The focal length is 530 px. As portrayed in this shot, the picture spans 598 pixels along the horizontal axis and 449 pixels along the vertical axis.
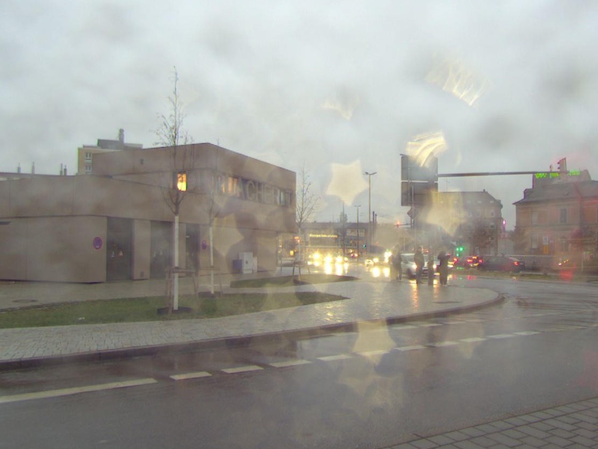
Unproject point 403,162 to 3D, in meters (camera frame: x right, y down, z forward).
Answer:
(5.13, -2.93, 26.36)

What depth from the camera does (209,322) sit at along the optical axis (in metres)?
9.88

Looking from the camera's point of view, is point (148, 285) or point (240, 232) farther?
point (240, 232)

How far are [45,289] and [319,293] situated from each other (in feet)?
33.1

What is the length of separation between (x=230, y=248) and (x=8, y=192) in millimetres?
13301

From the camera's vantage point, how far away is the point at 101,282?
23.1 meters

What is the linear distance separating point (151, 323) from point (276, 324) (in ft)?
7.95

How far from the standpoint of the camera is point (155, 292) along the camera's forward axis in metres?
19.6

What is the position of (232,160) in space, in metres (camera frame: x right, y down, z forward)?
(-4.27, -3.98, 34.18)

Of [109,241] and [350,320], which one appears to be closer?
[350,320]

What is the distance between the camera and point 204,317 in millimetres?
10767

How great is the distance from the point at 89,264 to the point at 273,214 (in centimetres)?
1841

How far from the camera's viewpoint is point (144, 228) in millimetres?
26156

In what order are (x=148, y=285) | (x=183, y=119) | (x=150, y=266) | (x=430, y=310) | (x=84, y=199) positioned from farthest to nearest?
1. (x=150, y=266)
2. (x=84, y=199)
3. (x=148, y=285)
4. (x=183, y=119)
5. (x=430, y=310)

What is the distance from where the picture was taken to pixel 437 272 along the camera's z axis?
970 inches

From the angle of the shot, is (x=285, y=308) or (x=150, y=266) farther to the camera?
(x=150, y=266)

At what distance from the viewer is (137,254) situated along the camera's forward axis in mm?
25559

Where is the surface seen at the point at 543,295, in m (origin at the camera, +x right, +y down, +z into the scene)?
(26.92, 7.49, 58.96)

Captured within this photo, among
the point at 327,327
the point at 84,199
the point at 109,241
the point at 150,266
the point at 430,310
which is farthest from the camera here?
the point at 150,266

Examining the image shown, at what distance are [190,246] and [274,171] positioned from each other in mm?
11445

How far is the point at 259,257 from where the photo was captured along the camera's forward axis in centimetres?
3739

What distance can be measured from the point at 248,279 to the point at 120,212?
22.0 feet

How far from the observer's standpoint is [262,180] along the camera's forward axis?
3781 centimetres
